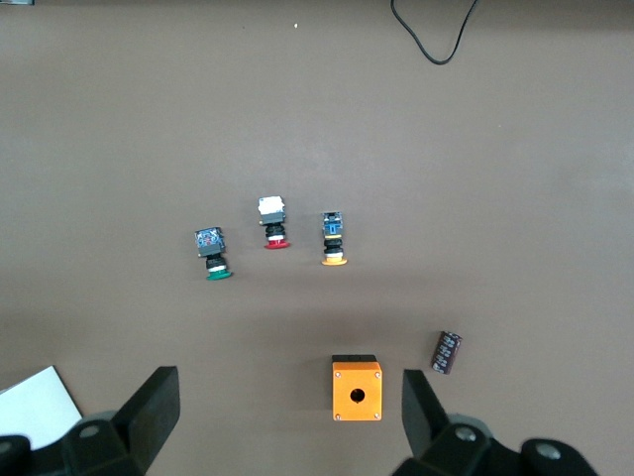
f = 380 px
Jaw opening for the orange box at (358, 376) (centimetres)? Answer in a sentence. For the orange box at (358, 376), the width is 7.2 centimetres.
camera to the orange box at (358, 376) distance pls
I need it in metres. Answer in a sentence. From the viewpoint of this photo, the orange box at (358, 376) is 0.566 metres away.
